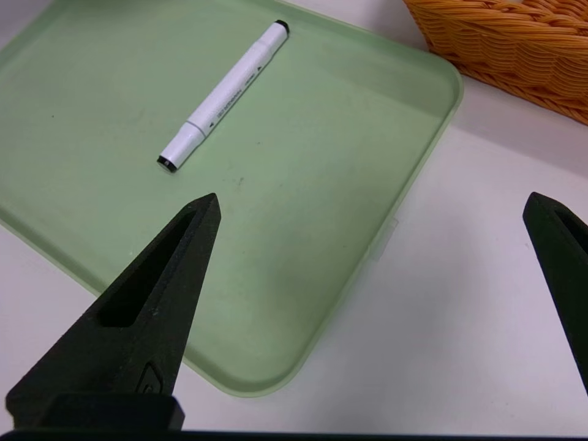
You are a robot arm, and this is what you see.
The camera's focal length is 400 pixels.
From this vantage point, how far off is pixel (452, 332)? Approx. 8.7 in
Depth estimate for pixel (101, 266), please. Approx. 11.1 in
What's the z-distance of pixel (70, 131) from the camera? Approx. 13.3 in
Work out how far pixel (452, 332) is from pixel (70, 131). Approx. 12.8 in
